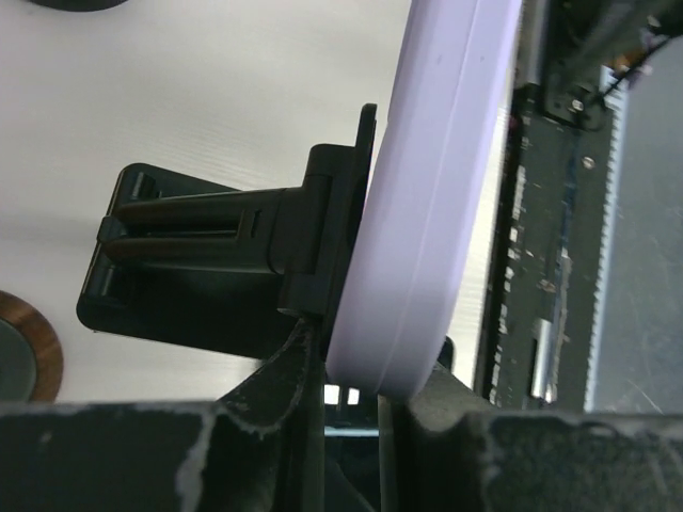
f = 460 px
<question>how far away is the spot at pixel <286, 60> from the camera in this shot
Measure in mm. Roughly is fine.</question>
<answer>Maybe 320 mm.</answer>
<question>Does the spot at pixel <295, 309> or the spot at pixel <280, 386> sit farther from the camera?</question>
<answer>the spot at pixel <295, 309></answer>
<question>Of the spot at pixel <354, 470> and the spot at pixel <418, 173>, which sits deeper in the scene?</question>
<answer>The spot at pixel <354, 470>, it's more distant.</answer>
<question>Distance of the spot at pixel <629, 440> from the lens? Measure in mm. Roughly is fine.</question>
<answer>32 mm, roughly.</answer>
<question>how far the spot at pixel <666, 226> from the spot at pixel <280, 386>
Measure in mm. Roughly is fine.</question>
<answer>Looks like 540 mm.</answer>
